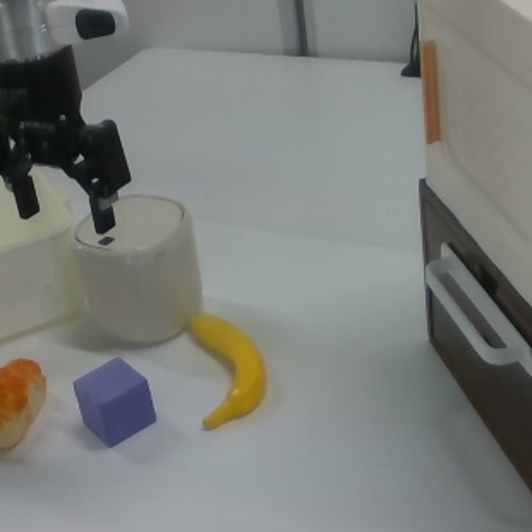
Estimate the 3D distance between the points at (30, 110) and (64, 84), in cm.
3.6
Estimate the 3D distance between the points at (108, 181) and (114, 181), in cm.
0.8
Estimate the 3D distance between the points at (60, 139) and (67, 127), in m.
0.015
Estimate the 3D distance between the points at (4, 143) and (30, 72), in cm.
12.3
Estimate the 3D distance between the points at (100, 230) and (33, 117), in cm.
11.8
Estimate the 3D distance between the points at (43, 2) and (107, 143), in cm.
12.6
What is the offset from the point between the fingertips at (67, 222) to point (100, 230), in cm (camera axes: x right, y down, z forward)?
3.6, 1.0, -3.4
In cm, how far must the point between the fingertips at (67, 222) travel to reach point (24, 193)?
5.0
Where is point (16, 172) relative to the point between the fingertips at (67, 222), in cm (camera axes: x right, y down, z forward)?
-4.4, -4.4, -1.6
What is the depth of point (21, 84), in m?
0.861
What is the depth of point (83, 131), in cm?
89.1
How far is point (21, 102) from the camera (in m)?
0.869
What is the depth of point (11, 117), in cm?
87.9
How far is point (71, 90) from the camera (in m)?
0.886
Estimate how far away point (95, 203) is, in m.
0.918
